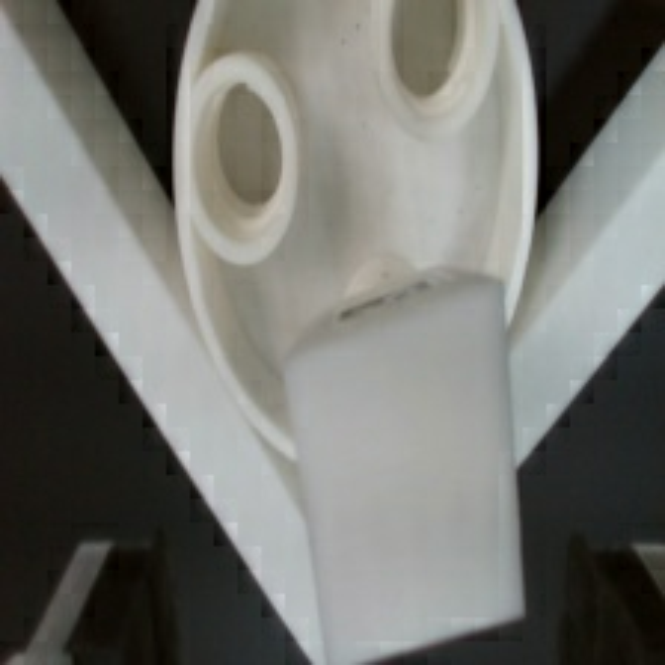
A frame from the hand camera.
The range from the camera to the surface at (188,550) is 19 cm.
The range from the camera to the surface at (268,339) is 16 cm.
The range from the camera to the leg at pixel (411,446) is 8 cm.
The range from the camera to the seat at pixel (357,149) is 15 cm.
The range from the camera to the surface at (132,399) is 17 cm.
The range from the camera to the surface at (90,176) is 13 cm.
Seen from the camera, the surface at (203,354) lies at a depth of 14 cm.
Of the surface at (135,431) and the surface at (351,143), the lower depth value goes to the surface at (351,143).
